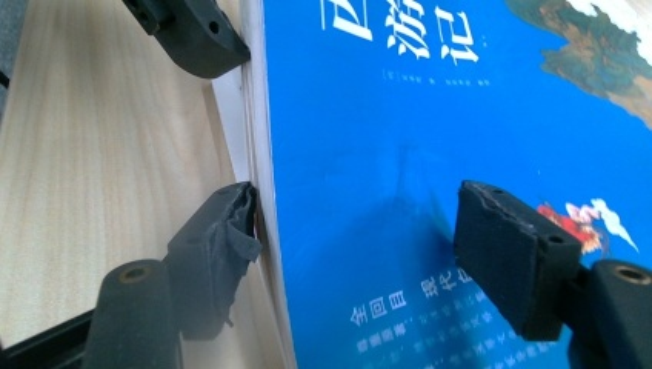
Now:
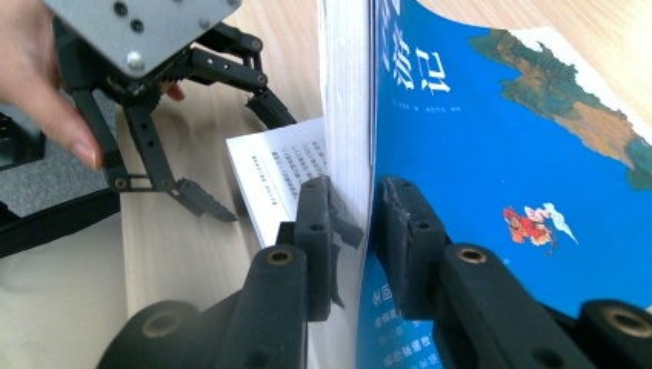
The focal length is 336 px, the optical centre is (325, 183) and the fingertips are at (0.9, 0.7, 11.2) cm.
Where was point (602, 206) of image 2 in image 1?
out of view
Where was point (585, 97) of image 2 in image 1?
[648, 71]
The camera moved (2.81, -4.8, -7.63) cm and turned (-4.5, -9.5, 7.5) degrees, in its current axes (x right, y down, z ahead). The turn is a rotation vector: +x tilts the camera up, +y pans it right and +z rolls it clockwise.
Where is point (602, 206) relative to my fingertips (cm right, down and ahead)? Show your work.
Same point in image 1: out of view, so can't triangulate
Estimated depth ≈ 21.4 cm
Right of the camera ≈ 17.8 cm
Down from the camera ≈ 1.5 cm
From the fingertips = (right, down, depth) - fingertips = (17.8, 1.5, 21.4) - (0.9, 0.7, 11.2) = (16.9, 0.8, 10.2) cm
Would the fingertips close on that exact spot? no
